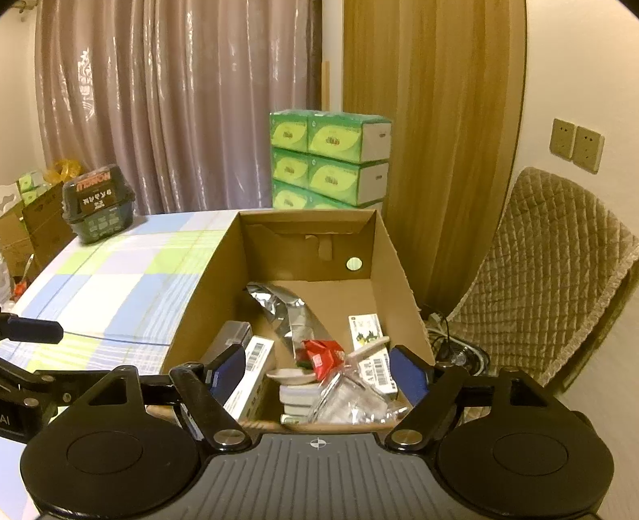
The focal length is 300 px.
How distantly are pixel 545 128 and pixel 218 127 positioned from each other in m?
1.458

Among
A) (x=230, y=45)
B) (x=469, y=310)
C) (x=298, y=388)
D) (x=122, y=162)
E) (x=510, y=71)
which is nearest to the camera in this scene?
(x=298, y=388)

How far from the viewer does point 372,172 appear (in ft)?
1.799

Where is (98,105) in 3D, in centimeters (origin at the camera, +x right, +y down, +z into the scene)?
(-126.1, -91.5, 122.4)

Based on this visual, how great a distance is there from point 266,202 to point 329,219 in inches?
50.02

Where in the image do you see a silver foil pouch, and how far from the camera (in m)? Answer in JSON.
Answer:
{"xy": [290, 309], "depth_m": 0.357}

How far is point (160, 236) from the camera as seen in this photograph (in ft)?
2.169

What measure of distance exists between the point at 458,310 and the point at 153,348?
849 millimetres

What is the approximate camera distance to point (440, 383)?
77mm

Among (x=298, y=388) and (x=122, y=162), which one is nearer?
(x=298, y=388)

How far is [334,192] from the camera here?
0.583m

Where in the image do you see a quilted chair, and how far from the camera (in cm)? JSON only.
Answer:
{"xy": [553, 273], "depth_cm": 50.5}

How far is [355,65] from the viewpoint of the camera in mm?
590

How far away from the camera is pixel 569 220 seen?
46.4 cm

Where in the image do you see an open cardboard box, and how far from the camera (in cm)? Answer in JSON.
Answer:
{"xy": [205, 289], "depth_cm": 31.0}

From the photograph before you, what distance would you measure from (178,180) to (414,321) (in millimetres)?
1599

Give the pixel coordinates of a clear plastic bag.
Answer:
(351, 398)

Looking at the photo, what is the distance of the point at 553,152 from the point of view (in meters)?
0.541

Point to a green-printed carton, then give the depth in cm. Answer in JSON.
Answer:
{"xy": [365, 330], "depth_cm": 37.6}

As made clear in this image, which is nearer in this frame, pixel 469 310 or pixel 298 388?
pixel 298 388

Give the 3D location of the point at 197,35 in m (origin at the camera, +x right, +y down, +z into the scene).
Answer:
(-0.606, -1.139, 1.121)

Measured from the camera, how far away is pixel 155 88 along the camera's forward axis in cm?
120.9

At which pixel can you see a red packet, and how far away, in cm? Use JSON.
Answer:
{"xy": [325, 356], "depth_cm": 29.8}
